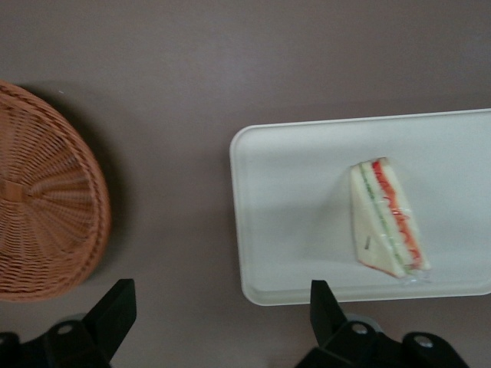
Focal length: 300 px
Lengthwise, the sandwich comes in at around 14.6 centimetres.
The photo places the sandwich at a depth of 34.2 centimetres.
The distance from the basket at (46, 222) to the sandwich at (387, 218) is 44.9 centimetres.
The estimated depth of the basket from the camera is 41.3 centimetres.
